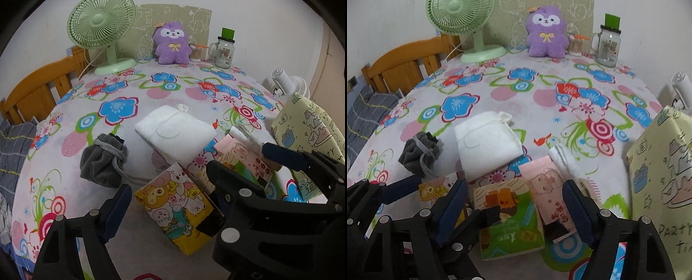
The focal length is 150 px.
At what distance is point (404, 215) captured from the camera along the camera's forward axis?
0.134 meters

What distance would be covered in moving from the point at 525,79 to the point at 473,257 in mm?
337

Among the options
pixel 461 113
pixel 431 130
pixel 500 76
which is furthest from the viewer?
pixel 500 76

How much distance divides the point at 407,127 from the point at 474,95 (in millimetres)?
154

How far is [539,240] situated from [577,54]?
1.843 ft

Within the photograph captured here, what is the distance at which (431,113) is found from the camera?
26.7 centimetres

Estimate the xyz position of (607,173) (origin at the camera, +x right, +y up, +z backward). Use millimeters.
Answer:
(110, -41, -166)

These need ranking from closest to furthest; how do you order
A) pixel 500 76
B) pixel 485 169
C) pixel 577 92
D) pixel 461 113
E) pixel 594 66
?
pixel 485 169 < pixel 461 113 < pixel 577 92 < pixel 500 76 < pixel 594 66

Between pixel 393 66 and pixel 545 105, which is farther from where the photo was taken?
pixel 393 66

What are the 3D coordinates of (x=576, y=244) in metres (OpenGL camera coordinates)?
(0.056, -0.100, -0.116)

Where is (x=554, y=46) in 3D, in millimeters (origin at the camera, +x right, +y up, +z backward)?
(113, 293, -406)

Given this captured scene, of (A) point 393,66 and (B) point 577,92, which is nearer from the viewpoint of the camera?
(B) point 577,92

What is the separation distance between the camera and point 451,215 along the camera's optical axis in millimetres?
80

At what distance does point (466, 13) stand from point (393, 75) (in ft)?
2.506

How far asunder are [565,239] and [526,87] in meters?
0.277

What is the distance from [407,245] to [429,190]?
8.3 centimetres

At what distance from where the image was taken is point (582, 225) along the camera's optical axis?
75mm

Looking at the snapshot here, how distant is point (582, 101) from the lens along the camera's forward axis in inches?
10.50

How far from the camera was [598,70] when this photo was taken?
0.380 meters

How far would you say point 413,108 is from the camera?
0.288 meters

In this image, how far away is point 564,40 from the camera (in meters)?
0.406

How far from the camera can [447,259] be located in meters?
0.062
